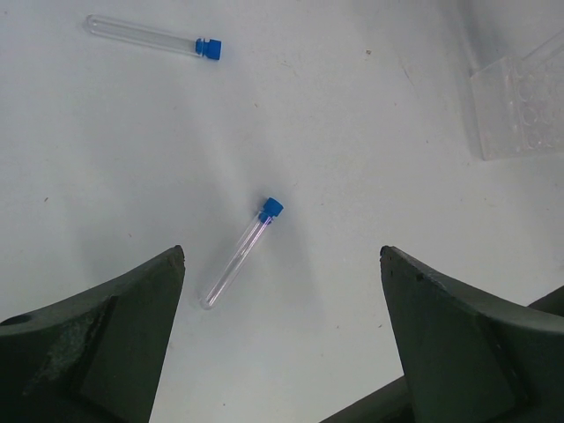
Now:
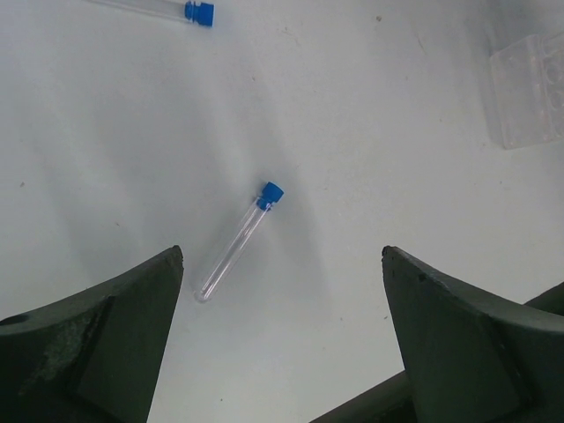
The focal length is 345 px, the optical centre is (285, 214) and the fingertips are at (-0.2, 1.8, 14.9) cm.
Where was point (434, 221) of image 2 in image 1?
[424, 233]
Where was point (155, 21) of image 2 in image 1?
[169, 56]
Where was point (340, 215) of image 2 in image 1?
[336, 229]
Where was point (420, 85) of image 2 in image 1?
[408, 108]
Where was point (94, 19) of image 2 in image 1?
[114, 55]
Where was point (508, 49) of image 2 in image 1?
[486, 70]
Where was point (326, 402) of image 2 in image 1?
[325, 408]
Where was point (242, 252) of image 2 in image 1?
[244, 263]
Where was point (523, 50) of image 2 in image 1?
[498, 71]
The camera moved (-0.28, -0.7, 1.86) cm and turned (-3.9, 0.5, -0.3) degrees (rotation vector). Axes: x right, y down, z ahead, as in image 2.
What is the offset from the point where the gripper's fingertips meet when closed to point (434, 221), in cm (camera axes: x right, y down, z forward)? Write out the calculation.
Same point in image 1: (424, 233)
Lens distortion: small
With the camera's turn undone = (424, 233) rotated by (3.9, -0.5, 0.3) degrees = (420, 210)
Disparity in x = 420 - 434 = -14 px
Pixels from centre = 420 - 285 = 135 px
Depth = (focal length · move right - pixels from centre · move ahead) / disparity = (345 · (-0.28) - 135 · 1.86) / (-14) = (-96.6 - 251.1) / (-14) = -347.7 / (-14) = 24.8 cm
Right of the camera = (x - centre x) · depth / focal length = (434 - 285) · 24.8 / 345 = 10.7 cm
Down from the camera = (y - centre y) · depth / focal length = (221 - 214) · 24.8 / 345 = 0.5 cm
From the fingertips = (right, down, depth) - fingertips = (10.7, 0.5, 24.8) - (-0.2, 1.8, 14.9) = (10.9, -1.3, 9.9) cm
Would closing now pinch that exact spot? no
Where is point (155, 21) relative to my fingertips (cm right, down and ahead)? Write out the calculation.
Same point in image 1: (169, 56)
Lens distortion: small
With the camera's turn undone = (169, 56) rotated by (3.9, -0.5, 0.3) degrees = (162, 25)
Disparity in x = 162 - 155 = 7 px, too small to triangulate
Depth ≈ 21.2 cm
Right of the camera = (x - centre x) · depth / focal length = (155 - 285) · 21.2 / 345 = -8.0 cm
Down from the camera = (y - centre y) · depth / focal length = (21 - 214) · 21.2 / 345 = -11.9 cm
From the fingertips = (right, down, depth) - fingertips = (-8.0, -11.9, 21.2) - (-0.2, 1.8, 14.9) = (-7.8, -13.7, 6.3) cm
Would closing now pinch that exact spot? no
